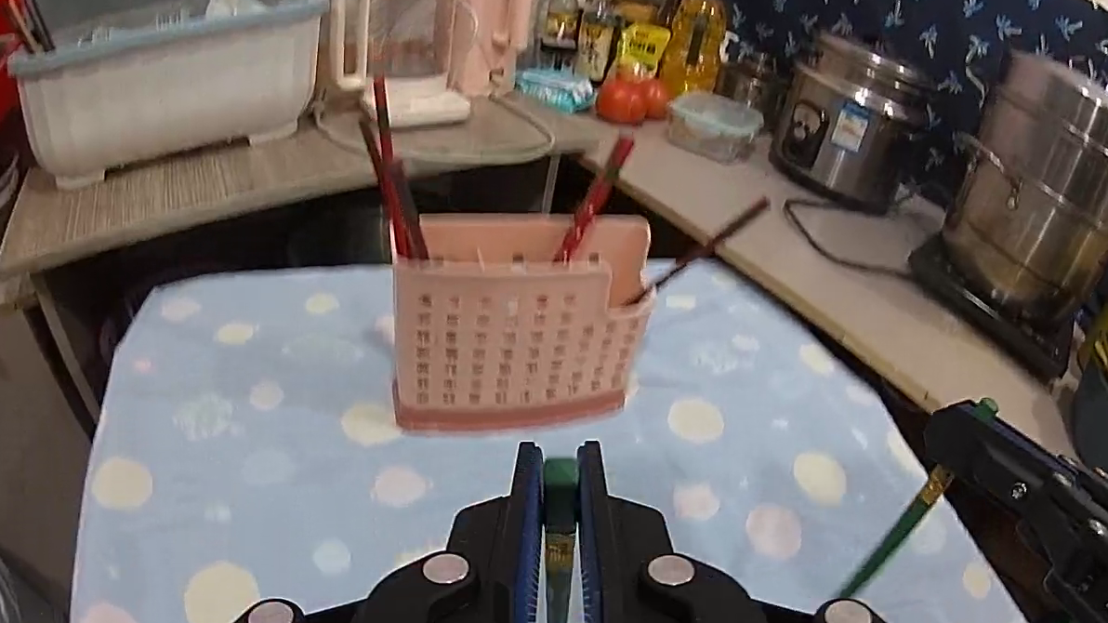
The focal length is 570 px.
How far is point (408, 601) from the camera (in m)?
0.069
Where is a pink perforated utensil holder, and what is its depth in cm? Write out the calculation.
Pixel: (508, 337)
Edges: (395, 322), (646, 322)
Apparent span = 646 - 395 = 251 px
Real span ~ 17.8 cm
Distance from the camera = focal length * real span / apparent span = 570 * 17.8 / 251 = 40.4 cm
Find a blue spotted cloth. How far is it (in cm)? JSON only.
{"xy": [953, 9], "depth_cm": 76.0}
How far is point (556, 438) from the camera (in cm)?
43.0
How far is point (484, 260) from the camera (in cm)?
40.4
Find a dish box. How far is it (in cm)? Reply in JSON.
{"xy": [147, 72], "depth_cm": 46.1}
